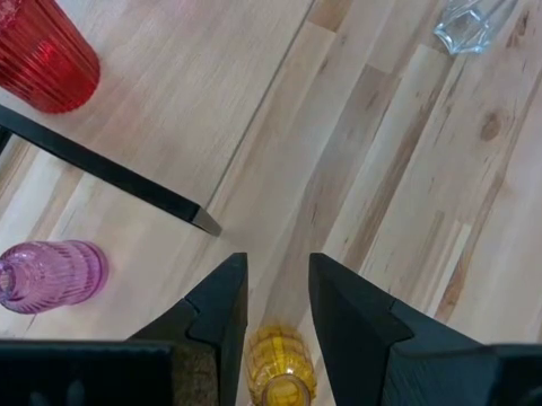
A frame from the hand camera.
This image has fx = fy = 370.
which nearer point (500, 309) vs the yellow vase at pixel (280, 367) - the yellow vase at pixel (280, 367)
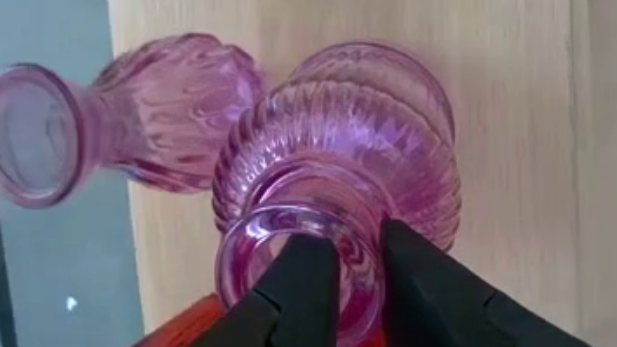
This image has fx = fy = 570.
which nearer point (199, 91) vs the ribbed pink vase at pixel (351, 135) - the ribbed pink vase at pixel (351, 135)
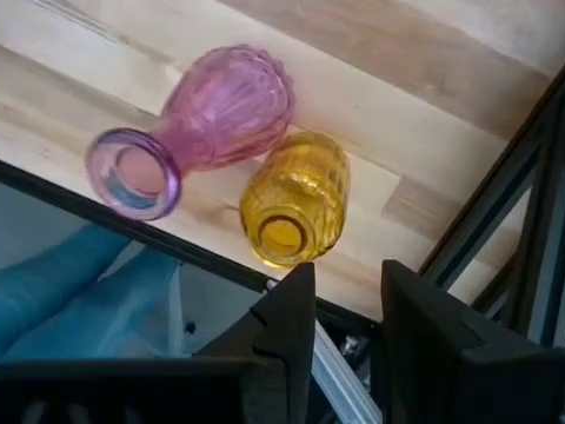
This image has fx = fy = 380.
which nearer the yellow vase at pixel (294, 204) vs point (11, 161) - the yellow vase at pixel (294, 204)
